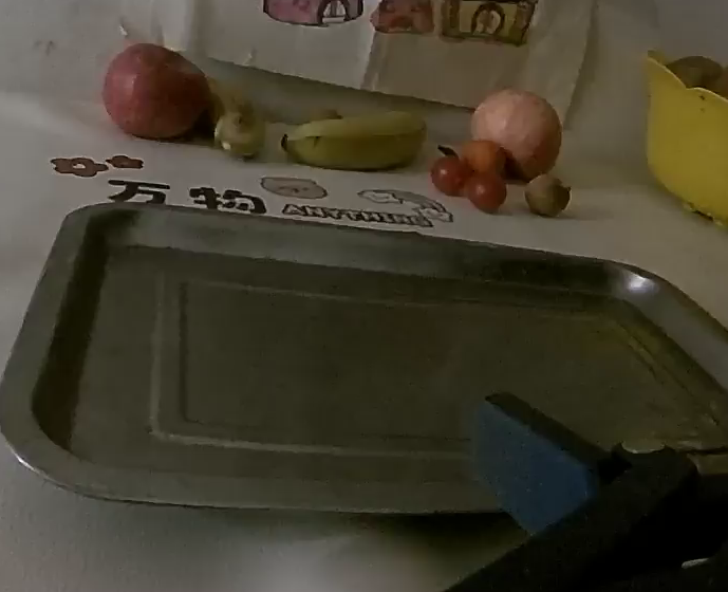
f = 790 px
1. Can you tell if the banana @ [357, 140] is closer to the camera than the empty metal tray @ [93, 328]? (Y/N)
N
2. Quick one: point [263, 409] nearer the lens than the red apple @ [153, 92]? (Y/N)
Y
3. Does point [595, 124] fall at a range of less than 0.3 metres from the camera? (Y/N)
N
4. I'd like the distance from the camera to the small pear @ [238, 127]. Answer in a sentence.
The small pear @ [238, 127] lies at roughly 0.482 metres from the camera.
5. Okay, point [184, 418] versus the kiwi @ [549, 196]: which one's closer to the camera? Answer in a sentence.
Between point [184, 418] and the kiwi @ [549, 196], the one more in the foreground is point [184, 418].
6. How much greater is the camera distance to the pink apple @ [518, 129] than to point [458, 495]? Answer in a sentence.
The pink apple @ [518, 129] is more remote from the camera than point [458, 495] by 0.329 metres.
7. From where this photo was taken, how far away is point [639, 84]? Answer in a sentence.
As far as I can tell, point [639, 84] is 0.657 metres from the camera.
